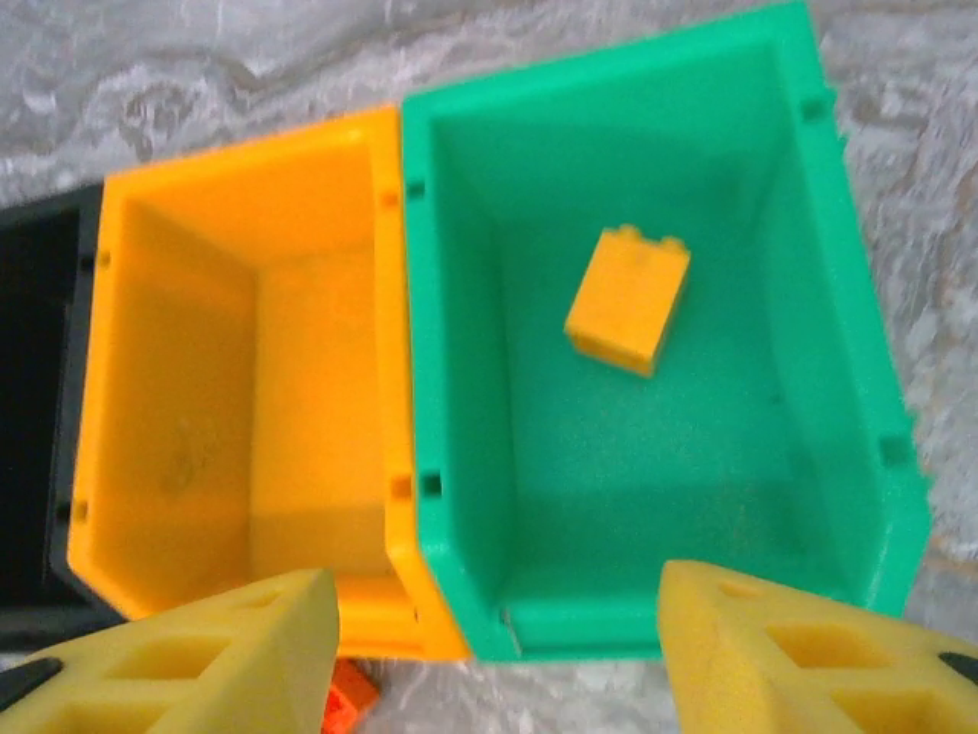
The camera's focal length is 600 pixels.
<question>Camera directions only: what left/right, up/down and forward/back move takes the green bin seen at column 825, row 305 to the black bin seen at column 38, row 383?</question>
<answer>left 31.3 centimeters / down 2.4 centimeters / forward 14.7 centimeters</answer>
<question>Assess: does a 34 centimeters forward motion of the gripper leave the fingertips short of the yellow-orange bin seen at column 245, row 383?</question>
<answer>no</answer>
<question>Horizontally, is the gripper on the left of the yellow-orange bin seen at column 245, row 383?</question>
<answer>no</answer>
